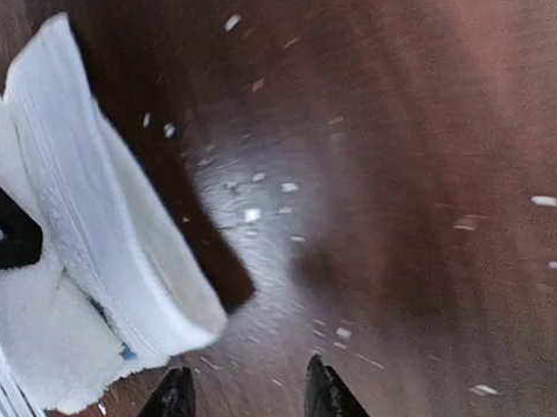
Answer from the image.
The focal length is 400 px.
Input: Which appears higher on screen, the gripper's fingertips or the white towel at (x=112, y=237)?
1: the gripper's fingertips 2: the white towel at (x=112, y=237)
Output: 2: the white towel at (x=112, y=237)
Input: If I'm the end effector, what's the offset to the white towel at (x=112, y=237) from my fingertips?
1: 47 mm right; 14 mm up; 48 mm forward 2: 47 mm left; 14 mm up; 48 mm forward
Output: 2: 47 mm left; 14 mm up; 48 mm forward
